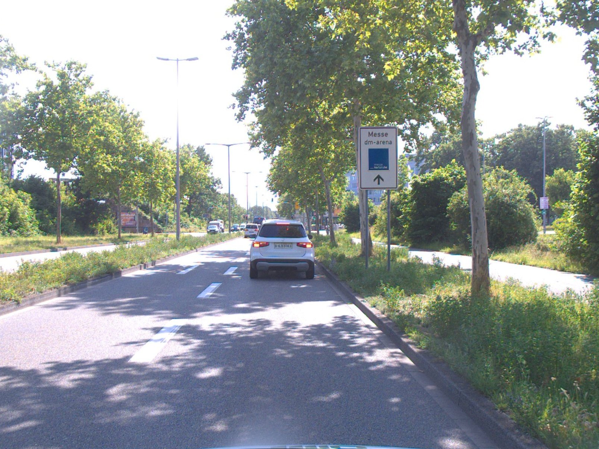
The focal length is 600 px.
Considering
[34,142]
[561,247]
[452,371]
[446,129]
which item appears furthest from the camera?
[34,142]

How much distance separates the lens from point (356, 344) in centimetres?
768

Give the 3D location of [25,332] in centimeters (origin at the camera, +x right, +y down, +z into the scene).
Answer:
(-381, 143, 835)

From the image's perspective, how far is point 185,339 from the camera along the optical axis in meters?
7.89

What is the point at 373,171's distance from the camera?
17.3 m

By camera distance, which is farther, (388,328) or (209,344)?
(388,328)

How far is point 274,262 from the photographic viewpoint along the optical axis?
52.7 feet

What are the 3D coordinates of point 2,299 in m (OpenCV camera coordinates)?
(-5.11, 1.24, 10.30)

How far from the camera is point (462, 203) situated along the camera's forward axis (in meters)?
33.7

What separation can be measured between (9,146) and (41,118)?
2.90 meters

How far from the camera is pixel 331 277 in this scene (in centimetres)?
1745

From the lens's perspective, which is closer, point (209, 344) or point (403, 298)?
point (209, 344)

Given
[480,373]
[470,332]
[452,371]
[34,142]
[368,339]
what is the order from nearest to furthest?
[480,373] < [452,371] < [470,332] < [368,339] < [34,142]

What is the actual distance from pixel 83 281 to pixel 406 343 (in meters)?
9.37

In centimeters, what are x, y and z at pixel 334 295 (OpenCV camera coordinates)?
(77, 147, 1321)

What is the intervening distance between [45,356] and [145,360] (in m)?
1.24

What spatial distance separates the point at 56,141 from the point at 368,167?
27104mm

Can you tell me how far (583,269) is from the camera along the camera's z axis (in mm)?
19078

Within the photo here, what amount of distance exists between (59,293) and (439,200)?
3189cm

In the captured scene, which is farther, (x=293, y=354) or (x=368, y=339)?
(x=368, y=339)

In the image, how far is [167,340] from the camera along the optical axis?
7.89m

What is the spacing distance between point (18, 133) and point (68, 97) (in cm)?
438

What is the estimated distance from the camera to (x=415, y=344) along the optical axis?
7.08m
